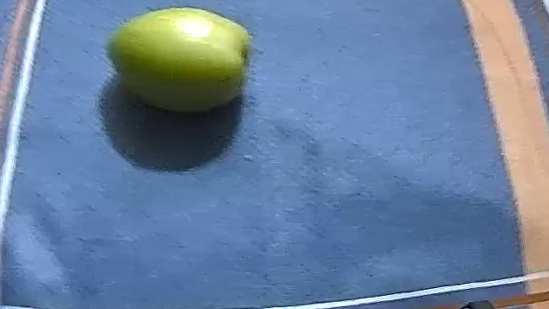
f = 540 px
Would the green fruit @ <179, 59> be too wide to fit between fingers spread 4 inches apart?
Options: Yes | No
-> No
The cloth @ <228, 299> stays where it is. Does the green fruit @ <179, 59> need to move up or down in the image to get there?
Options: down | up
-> down
